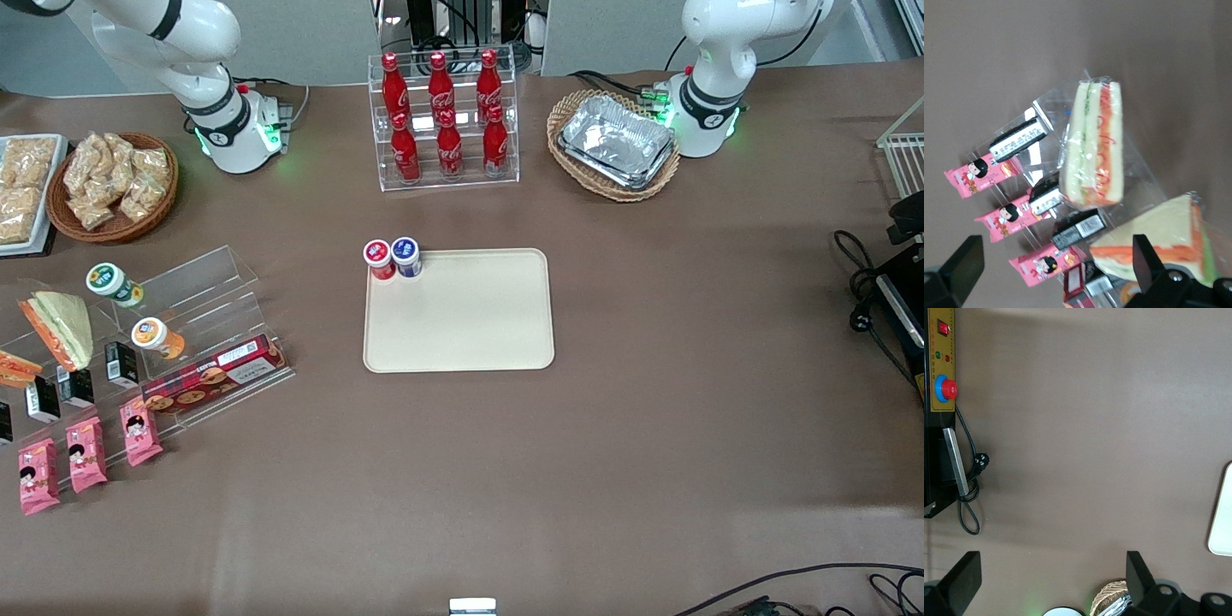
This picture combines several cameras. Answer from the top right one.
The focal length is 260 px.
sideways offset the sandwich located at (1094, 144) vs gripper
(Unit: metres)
right: 0.026 metres
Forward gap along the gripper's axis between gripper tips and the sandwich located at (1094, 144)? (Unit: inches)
3.1 inches
